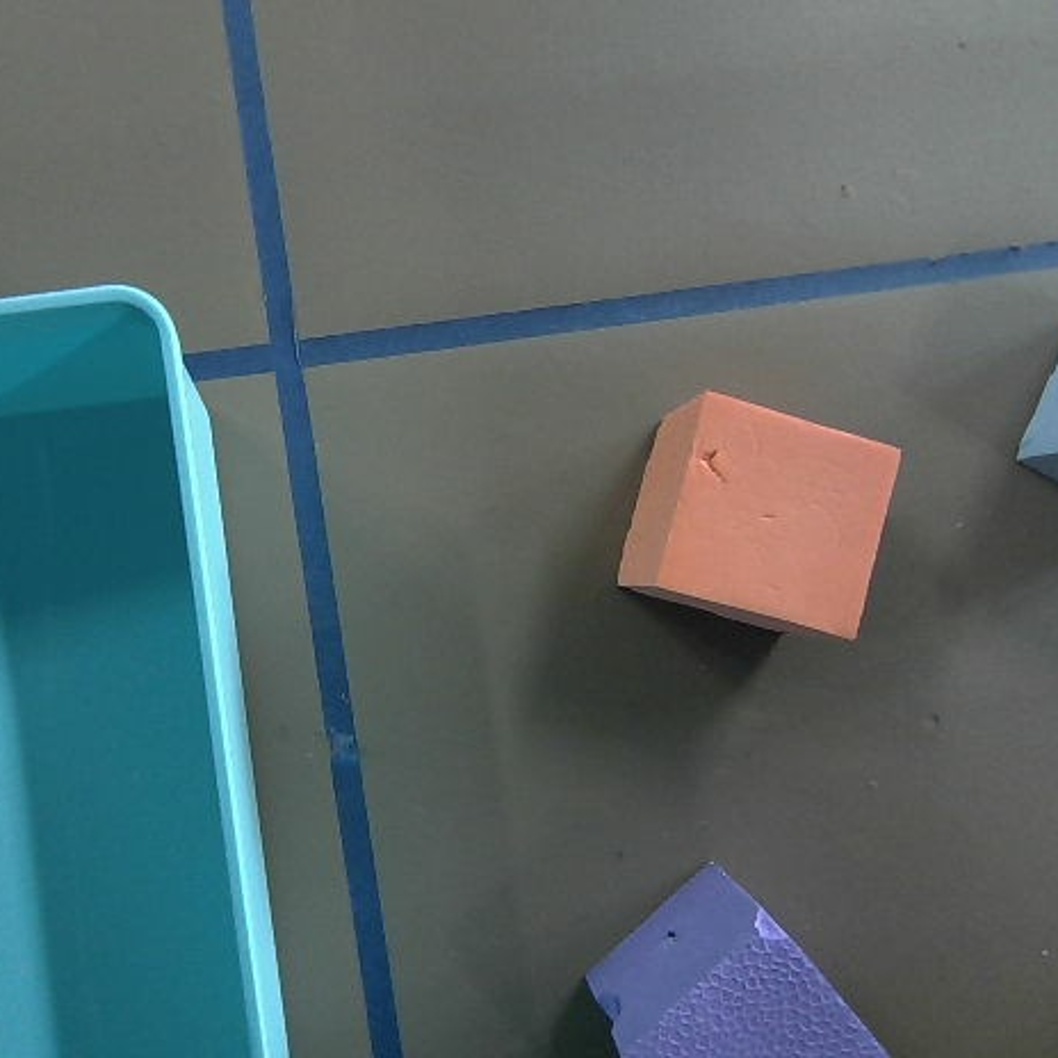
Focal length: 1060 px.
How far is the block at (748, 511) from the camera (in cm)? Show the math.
Real size ≈ 7.5 cm
Edges: (644, 482), (877, 547)
Apparent size = √((877 - 644)² + (547 - 482)²) = 242 px
Distance from the camera = focal length × real size / apparent size = 1060 × 7.5 / 242 = 32.9 cm
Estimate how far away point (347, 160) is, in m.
0.371
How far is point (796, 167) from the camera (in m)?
0.383
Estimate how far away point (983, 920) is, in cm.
37.6
